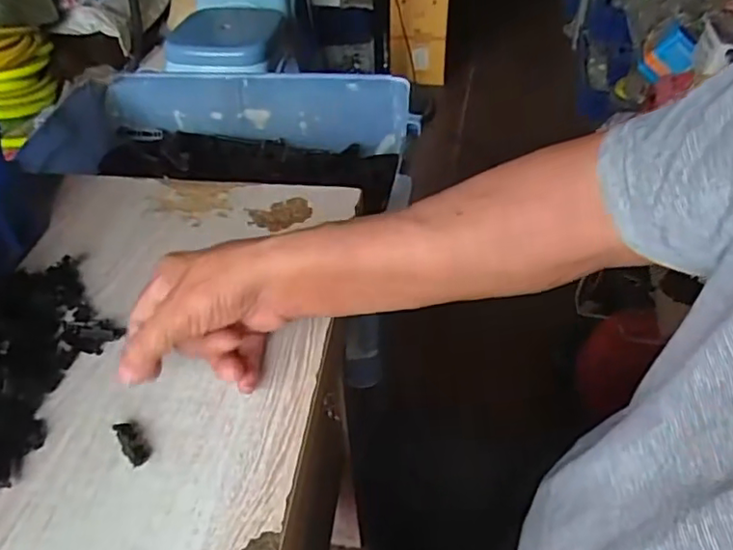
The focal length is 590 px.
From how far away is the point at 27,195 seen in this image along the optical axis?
52.3 centimetres

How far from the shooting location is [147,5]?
2.085 meters

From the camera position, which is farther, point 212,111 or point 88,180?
point 212,111

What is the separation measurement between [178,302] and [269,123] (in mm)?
598

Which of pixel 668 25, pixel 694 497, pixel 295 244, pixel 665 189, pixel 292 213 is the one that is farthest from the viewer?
pixel 668 25

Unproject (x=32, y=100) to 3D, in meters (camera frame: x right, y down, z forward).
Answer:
(-1.061, -0.552, 1.857)

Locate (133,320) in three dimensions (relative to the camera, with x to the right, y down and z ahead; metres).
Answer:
(-0.161, 0.032, 0.404)

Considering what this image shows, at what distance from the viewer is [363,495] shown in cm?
78.9

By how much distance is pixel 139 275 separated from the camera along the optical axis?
50.2cm

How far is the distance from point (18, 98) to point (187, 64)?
2.267 ft

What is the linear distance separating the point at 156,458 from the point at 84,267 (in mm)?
211

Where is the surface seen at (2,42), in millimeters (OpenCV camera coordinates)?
(-1043, -664, 1674)

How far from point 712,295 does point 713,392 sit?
64 millimetres

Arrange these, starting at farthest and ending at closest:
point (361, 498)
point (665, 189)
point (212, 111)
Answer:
1. point (212, 111)
2. point (361, 498)
3. point (665, 189)

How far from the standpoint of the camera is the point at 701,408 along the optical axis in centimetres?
27.7

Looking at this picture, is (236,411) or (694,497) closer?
(694,497)

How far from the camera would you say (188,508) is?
13.96 inches

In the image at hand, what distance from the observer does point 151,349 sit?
1.200 ft

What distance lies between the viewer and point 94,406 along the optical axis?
1.329 feet

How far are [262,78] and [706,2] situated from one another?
85.8 centimetres

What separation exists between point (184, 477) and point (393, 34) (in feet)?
6.991

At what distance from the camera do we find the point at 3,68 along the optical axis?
5.647 feet
